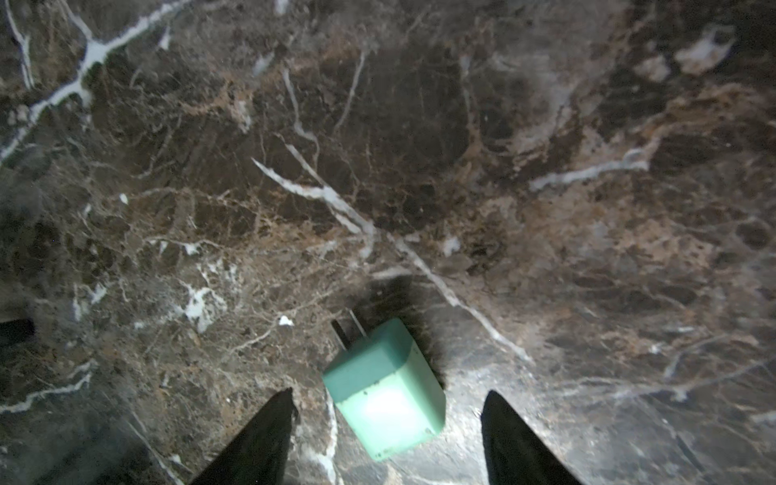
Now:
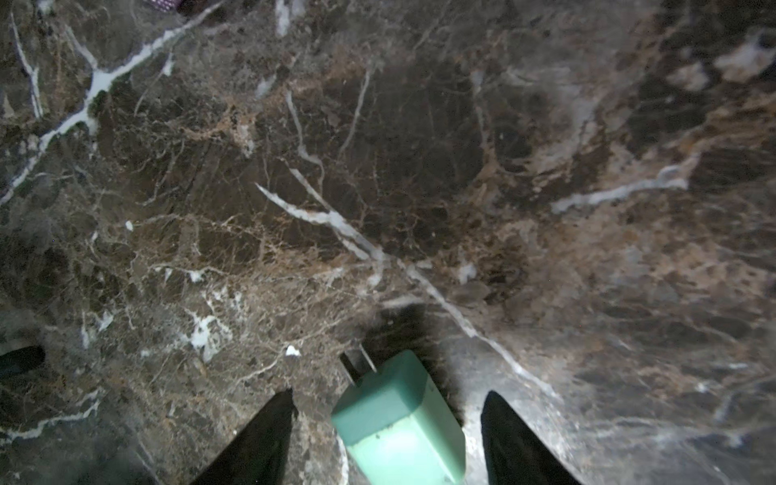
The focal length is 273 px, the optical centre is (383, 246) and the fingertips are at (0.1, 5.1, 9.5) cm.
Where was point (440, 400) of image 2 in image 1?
[424, 363]
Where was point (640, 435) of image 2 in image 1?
[601, 393]
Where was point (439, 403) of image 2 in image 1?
[423, 364]
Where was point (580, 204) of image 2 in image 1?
[554, 183]
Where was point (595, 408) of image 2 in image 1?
[563, 369]
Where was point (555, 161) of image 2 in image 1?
[534, 142]
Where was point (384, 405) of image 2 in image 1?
[372, 364]
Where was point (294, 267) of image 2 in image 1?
[288, 240]
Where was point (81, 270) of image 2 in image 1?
[73, 243]
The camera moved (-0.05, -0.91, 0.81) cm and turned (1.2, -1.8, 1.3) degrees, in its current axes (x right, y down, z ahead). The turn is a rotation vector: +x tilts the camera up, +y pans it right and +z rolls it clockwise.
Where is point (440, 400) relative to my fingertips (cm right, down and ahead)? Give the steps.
Same point in image 1: (424, 363)
Lens distortion: small
Corrected for the turn = (424, 363) rotated by (-1.2, 1.8, -1.3) degrees = (436, 369)
Shift in y = 369 - 400 = -31 px
Pixels from centre = 369 - 246 = 123 px
Depth = (focal length · move down - pixels from centre · move ahead) / shift = (273 · (-0.91) - 123 · 0.81) / (-31) = (-248.43 - 99.63) / (-31) = -348.06 / (-31) = 11.2 cm
Right of the camera ≈ 2.3 cm
Down from the camera ≈ 5.9 cm
Offset = (right, down, depth) - fingertips = (2.3, 5.9, 11.2) - (0.1, 5.1, 9.5) = (2.2, 0.8, 1.7) cm
Would the fingertips close on that exact spot? maybe
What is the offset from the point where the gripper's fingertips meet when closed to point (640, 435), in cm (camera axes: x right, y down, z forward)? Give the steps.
Same point in image 1: (601, 393)
Lens distortion: small
Corrected for the turn = (601, 393) rotated by (-1.2, 1.8, -1.3) degrees = (622, 399)
Shift in y = 399 - 435 = -36 px
Pixels from centre = 399 - 246 = 153 px
Depth = (focal length · move down - pixels from centre · move ahead) / shift = (273 · (-0.91) - 153 · 0.81) / (-36) = (-248.43 - 123.93) / (-36) = -372.36 / (-36) = 10.3 cm
Right of the camera ≈ 9.7 cm
Down from the camera ≈ 6.7 cm
Offset = (right, down, depth) - fingertips = (9.7, 6.7, 10.3) - (0.1, 5.1, 9.5) = (9.6, 1.6, 0.8) cm
Would the fingertips close on that exact spot? no
